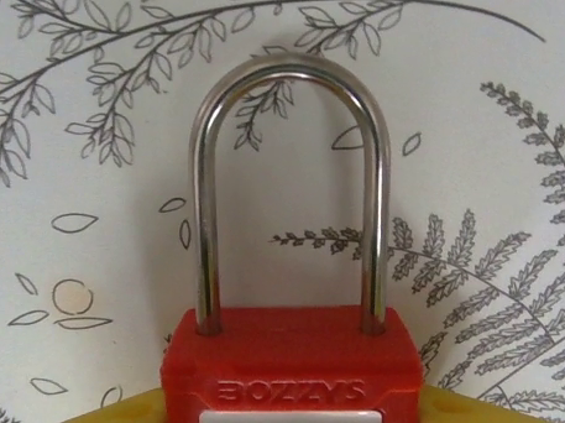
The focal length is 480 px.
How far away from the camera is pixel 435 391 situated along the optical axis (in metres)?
0.08

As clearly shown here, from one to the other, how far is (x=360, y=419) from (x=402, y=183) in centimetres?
3.9

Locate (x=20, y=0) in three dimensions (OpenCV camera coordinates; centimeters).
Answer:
(-4.2, -3.4, 7.8)

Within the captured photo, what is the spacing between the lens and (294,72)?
7.5 cm

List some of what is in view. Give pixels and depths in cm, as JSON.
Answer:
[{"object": "shackle", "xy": [291, 176], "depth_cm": 8.3}, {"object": "red padlock", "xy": [292, 411], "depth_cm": 7.0}]

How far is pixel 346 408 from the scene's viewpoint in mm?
70

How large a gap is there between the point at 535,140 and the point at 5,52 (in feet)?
0.29

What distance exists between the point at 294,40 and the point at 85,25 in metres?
0.03

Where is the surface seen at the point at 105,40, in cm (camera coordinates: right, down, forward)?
(-2.9, -2.8, 7.9)

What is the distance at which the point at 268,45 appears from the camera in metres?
0.08

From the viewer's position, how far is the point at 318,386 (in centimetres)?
6.9

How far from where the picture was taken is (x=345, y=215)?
0.277ft

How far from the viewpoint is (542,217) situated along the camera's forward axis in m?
0.08

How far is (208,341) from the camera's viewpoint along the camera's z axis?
7.5 centimetres

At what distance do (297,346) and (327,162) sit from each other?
0.102 ft
